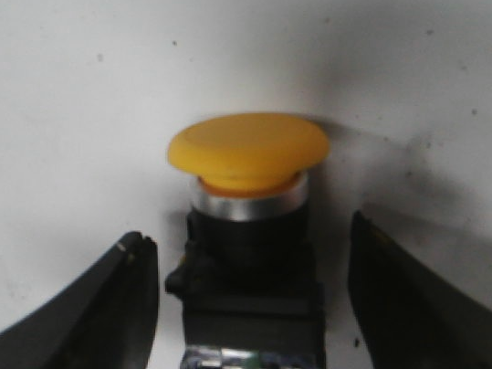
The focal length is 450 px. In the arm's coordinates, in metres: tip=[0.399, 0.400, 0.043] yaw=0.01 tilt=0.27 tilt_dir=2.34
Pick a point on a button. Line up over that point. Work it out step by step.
Button: at (250, 205)
Where the gripper would land: (253, 262)
Error right in the picture: about 0.002 m
Error up in the picture: about 0.020 m
Picture right, in the arm's axes = (cos(yaw), sin(yaw)) = (cos(0.01), sin(0.01)) = (1.000, 0.010)
Picture up, in the arm's axes = (-sin(yaw), cos(yaw)) = (-0.010, 1.000)
Move = error right * picture right + error up * picture up = 0.002 * (1.000, 0.010) + 0.020 * (-0.010, 1.000) = (0.002, 0.020) m
New position = tip + move = (0.399, 0.400) + (0.002, 0.020) = (0.401, 0.420) m
Length of the move = sqrt(0.002^2 + 0.020^2) = 0.02010 m
Lined up already (within 0.02 m)? 0.02010 >= 0.02, so no
